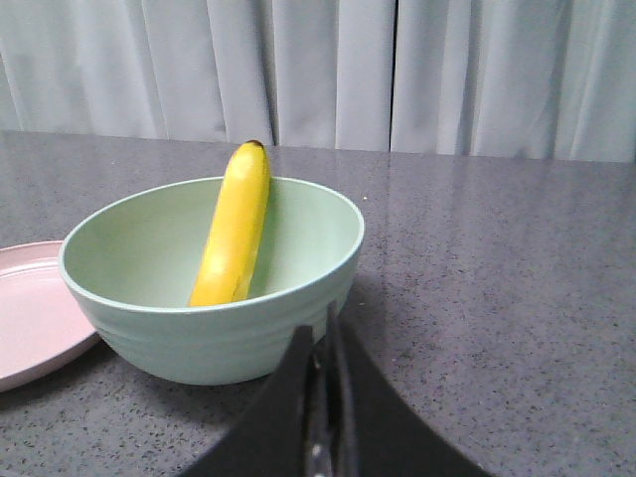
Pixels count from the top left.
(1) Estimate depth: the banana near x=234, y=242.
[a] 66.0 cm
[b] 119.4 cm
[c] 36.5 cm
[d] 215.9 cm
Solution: [c]
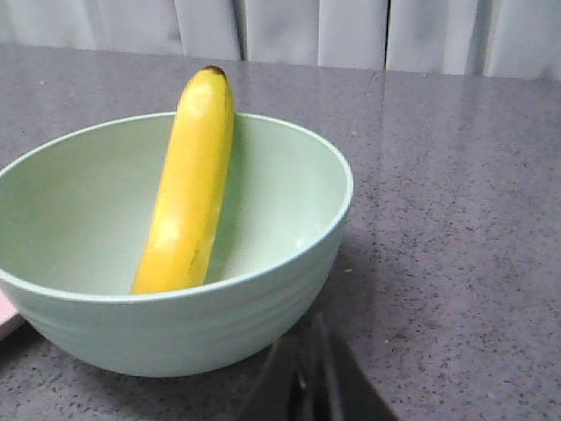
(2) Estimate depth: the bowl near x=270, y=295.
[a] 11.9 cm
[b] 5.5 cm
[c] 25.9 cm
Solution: [c]
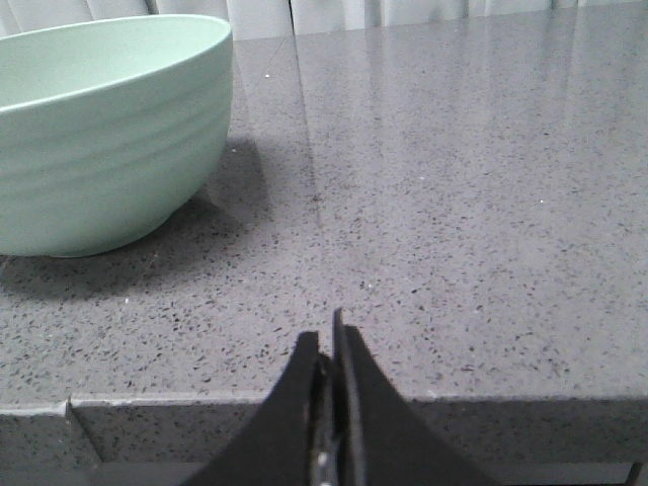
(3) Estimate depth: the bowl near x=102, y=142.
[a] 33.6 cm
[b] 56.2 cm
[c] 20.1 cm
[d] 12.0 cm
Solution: [c]
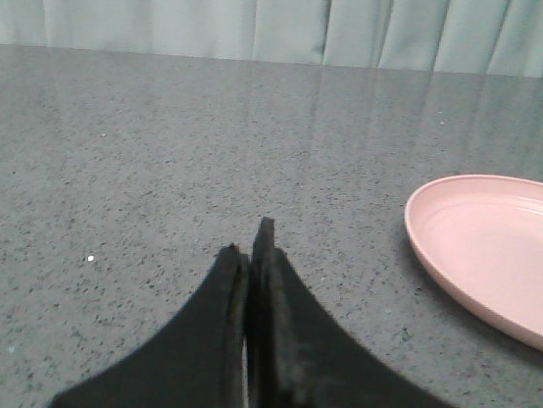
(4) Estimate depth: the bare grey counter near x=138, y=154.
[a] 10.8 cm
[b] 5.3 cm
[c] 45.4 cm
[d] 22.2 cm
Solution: [c]
